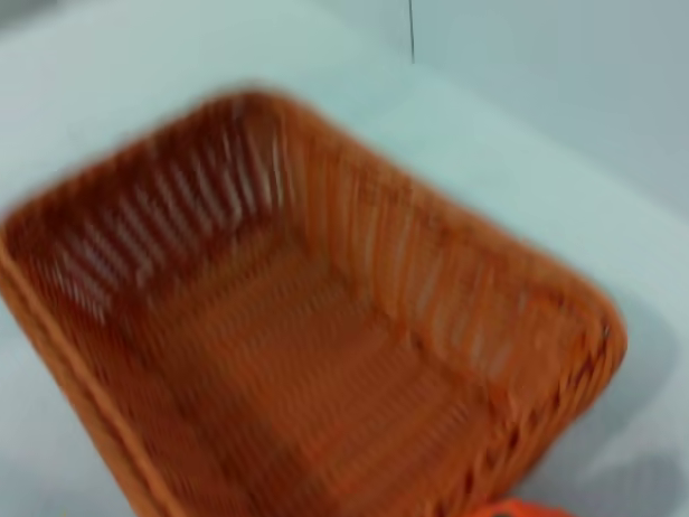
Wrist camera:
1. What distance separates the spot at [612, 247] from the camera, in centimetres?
Approximately 50.6 cm
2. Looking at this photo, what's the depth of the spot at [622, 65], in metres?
Approximately 0.489 m
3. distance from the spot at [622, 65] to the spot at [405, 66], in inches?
Approximately 8.9 in
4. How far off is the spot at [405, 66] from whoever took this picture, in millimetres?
Approximately 661 mm
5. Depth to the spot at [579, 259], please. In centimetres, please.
Approximately 50.0 cm
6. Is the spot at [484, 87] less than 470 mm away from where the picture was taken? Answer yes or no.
No
